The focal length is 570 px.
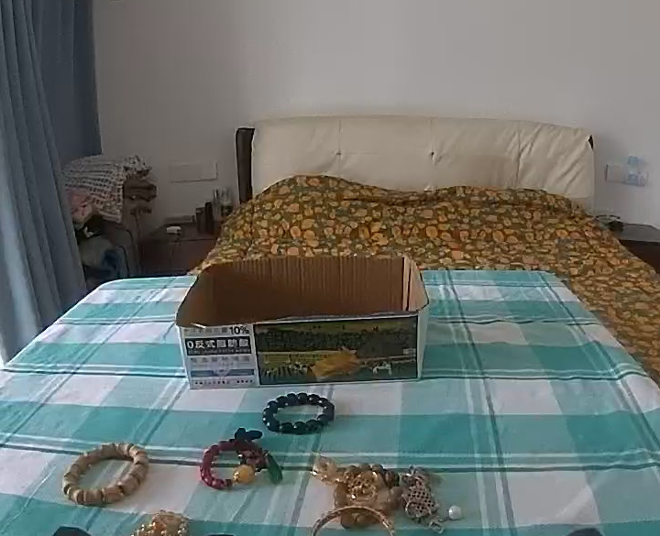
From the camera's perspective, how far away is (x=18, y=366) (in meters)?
0.72

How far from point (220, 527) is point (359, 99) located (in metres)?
2.54

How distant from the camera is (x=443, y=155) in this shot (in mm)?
2581

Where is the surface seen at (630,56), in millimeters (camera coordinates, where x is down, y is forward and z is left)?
(-1181, 2534, -1555)

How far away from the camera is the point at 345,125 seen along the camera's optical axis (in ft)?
8.61

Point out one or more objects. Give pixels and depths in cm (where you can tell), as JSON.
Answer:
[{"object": "teal-and-white checked tablecloth", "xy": [566, 465], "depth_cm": 46.9}, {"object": "open brown cardboard box", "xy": [304, 319]}, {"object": "tan wooden bracelet", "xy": [104, 476]}, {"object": "red beaded bracelet", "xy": [236, 463]}, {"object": "dark beaded bracelet", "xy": [300, 412]}]

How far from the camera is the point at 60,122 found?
252.0 cm

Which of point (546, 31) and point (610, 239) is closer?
point (610, 239)

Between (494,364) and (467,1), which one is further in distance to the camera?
(467,1)

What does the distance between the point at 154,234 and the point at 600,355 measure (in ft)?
8.11

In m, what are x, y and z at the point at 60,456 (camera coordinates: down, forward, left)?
(0.185, 0.509, 0.279)

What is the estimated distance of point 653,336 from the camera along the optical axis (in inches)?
53.88

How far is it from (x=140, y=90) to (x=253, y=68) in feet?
2.01

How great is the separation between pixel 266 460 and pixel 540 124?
100.05 inches

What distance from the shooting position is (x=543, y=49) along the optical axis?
257.4cm

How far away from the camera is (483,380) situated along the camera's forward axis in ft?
2.08

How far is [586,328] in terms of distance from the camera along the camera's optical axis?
0.77 metres

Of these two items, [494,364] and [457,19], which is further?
[457,19]
